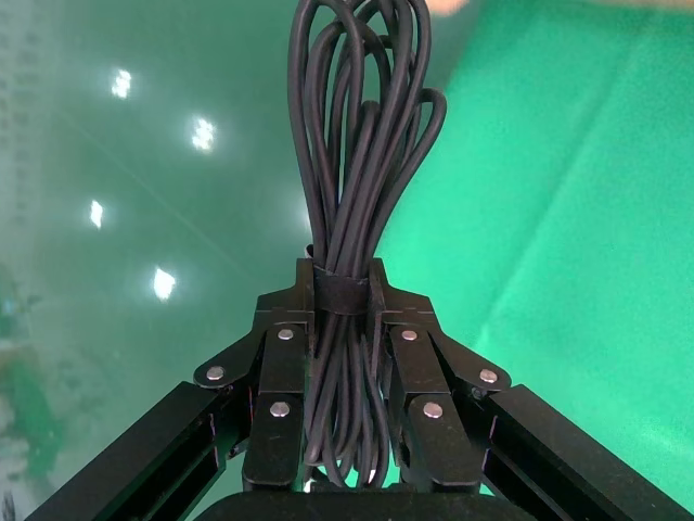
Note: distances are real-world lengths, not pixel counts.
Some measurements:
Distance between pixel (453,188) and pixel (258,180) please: 21.8 centimetres
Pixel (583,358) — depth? 33.0 centimetres
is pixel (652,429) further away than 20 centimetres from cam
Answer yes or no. yes
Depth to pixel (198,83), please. 53.8 centimetres
